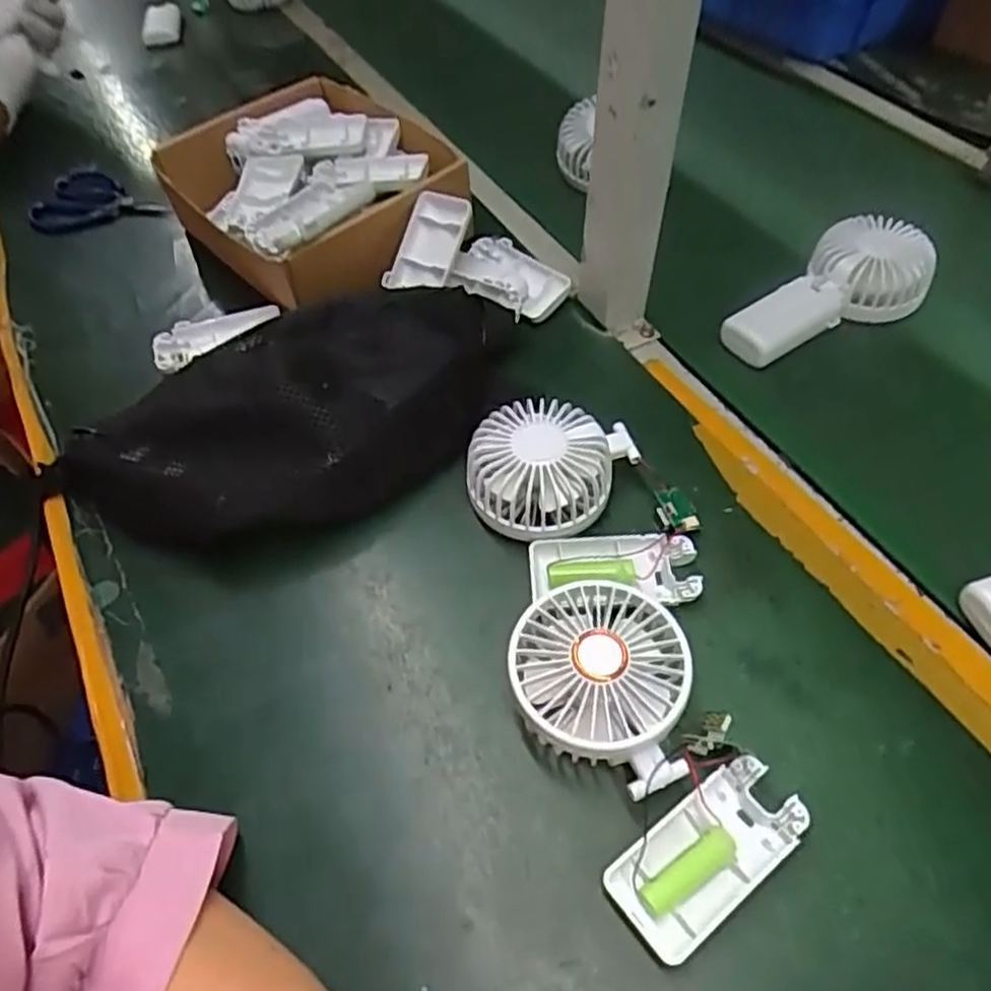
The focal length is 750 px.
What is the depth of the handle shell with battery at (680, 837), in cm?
34.5
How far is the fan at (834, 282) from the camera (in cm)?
57.3
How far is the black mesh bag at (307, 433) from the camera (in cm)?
48.0
